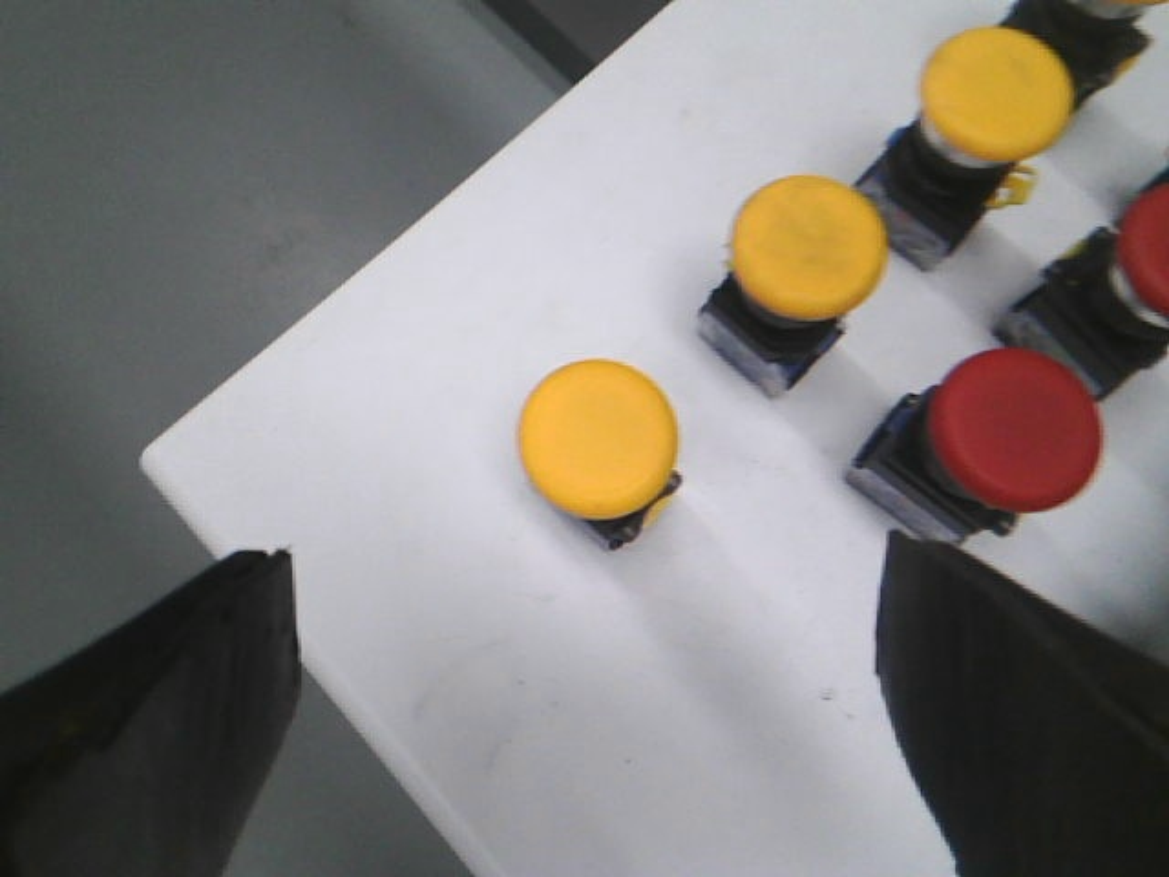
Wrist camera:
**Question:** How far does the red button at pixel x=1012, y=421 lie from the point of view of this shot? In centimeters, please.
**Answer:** ~20.7 cm.

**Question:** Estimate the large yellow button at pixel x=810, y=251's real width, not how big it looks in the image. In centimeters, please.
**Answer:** ~3.7 cm.

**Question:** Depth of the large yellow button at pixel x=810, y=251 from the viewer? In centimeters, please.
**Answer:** ~21.9 cm.

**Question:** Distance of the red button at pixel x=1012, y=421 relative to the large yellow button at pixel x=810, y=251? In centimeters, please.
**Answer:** ~6.1 cm.

